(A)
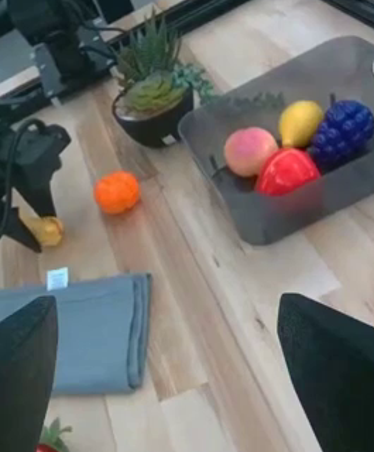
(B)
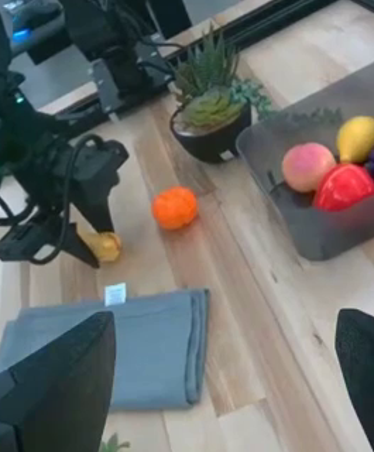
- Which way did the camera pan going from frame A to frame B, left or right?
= left
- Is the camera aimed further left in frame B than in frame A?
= yes
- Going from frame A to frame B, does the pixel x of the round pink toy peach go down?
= no
